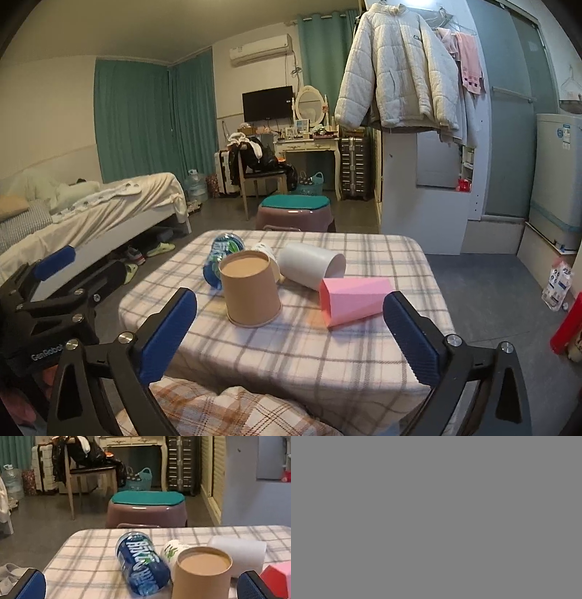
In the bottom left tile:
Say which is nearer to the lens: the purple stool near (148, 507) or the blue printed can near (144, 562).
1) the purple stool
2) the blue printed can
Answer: 2
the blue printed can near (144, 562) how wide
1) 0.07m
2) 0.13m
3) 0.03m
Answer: 1
